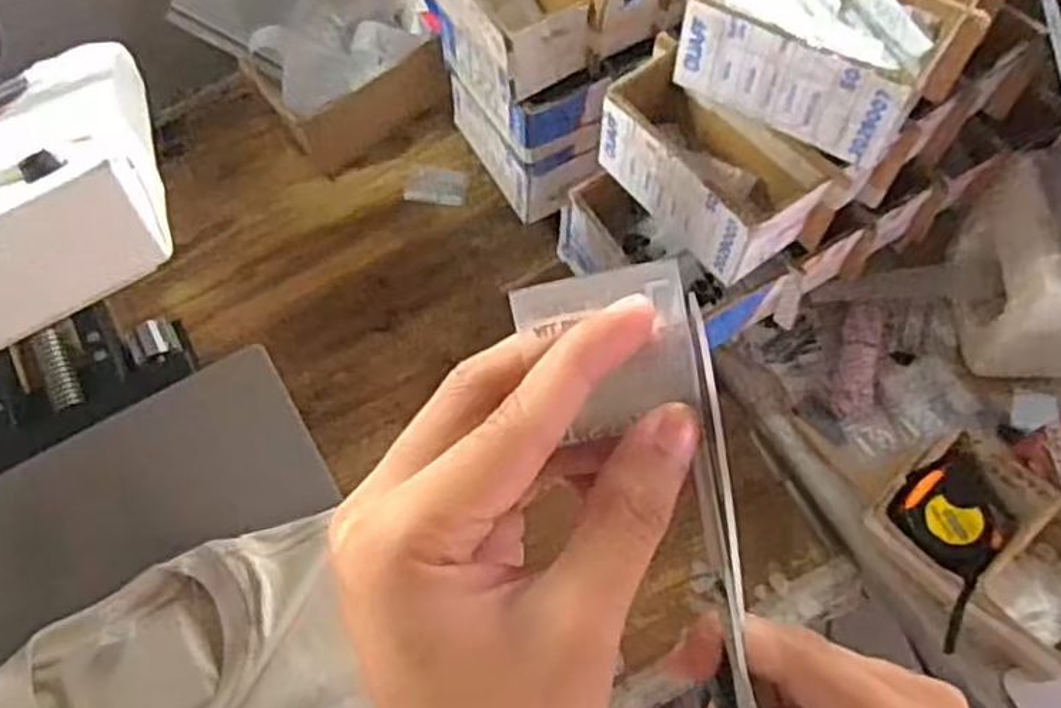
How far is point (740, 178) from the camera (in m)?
0.594
